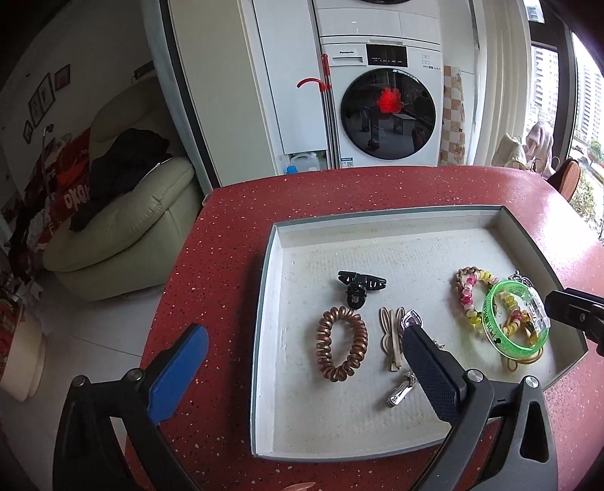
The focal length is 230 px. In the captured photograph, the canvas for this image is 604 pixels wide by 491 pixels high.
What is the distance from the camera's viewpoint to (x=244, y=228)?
307 millimetres

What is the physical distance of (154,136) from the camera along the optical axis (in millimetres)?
871

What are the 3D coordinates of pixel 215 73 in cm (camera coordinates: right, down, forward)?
(-31.6, -65.5, 58.4)

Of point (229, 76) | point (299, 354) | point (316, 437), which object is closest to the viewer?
point (316, 437)

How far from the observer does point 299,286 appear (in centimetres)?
22.0

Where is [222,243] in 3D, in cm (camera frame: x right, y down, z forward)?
(-10.7, -2.0, 29.3)

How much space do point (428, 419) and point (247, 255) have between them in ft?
0.807

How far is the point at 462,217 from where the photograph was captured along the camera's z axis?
22.7cm

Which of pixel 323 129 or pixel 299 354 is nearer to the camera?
pixel 299 354

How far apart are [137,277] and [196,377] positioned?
885 millimetres

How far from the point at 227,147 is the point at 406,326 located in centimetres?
90.1

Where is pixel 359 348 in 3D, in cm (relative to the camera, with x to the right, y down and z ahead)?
(3.8, 6.2, 15.0)

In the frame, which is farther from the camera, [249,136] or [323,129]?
[323,129]

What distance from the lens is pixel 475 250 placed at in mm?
212

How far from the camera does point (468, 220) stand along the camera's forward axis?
22.9 centimetres

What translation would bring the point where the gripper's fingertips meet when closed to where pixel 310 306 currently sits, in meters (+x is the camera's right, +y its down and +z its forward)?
(0.005, 0.007, 0.073)

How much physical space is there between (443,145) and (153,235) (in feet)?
4.895

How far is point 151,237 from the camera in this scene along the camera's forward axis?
706 mm

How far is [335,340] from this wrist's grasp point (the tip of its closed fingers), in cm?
6.0

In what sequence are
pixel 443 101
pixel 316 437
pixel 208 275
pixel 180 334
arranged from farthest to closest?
pixel 443 101
pixel 208 275
pixel 180 334
pixel 316 437

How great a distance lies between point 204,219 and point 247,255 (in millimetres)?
130

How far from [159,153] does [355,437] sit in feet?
4.048

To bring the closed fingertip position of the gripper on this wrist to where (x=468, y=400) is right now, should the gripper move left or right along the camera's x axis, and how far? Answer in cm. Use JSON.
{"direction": "right", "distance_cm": 5.4}

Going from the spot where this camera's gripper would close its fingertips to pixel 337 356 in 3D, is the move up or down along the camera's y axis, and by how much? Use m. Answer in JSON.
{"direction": "down", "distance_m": 0.040}

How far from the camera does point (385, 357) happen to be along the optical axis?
159 mm

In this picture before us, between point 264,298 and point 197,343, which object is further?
point 264,298

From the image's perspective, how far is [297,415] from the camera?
140 millimetres
